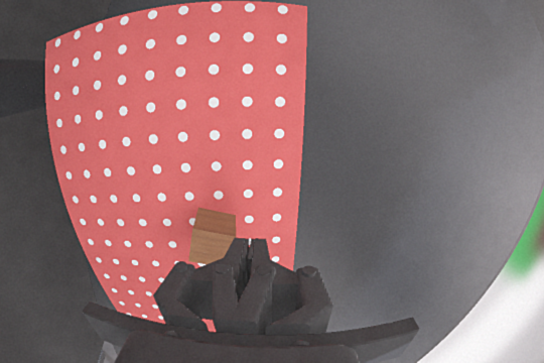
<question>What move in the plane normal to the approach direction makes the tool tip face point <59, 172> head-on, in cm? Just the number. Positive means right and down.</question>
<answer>-21.3, -2.5</answer>
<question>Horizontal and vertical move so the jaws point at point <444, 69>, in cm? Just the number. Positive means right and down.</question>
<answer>+21.2, -13.2</answer>
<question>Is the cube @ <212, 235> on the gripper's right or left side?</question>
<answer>left</answer>
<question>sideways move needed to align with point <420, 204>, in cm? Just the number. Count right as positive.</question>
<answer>+20.3</answer>
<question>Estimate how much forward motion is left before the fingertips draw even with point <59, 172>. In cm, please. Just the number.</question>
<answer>7.1</answer>
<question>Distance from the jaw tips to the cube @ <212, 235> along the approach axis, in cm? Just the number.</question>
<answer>6.7</answer>
